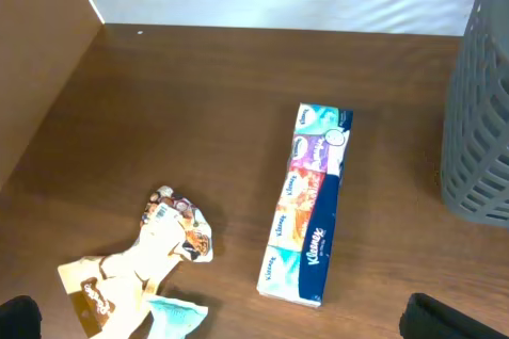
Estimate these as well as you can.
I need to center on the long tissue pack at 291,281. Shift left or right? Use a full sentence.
From the hand's current position, the long tissue pack at 291,281 is to the right.
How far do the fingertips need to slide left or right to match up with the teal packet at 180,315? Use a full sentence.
The lateral offset of the teal packet at 180,315 from the gripper fingertips is 6.7 centimeters left.
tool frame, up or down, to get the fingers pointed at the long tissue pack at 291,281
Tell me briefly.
It's down.
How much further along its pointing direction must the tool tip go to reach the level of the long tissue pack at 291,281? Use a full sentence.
Counting only the direction the gripper points, the long tissue pack at 291,281 is ahead of the jaw tips by 23.6 centimeters.
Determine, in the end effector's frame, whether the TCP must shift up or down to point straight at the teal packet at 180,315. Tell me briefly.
You'd move down.
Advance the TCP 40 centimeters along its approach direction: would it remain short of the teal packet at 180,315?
No
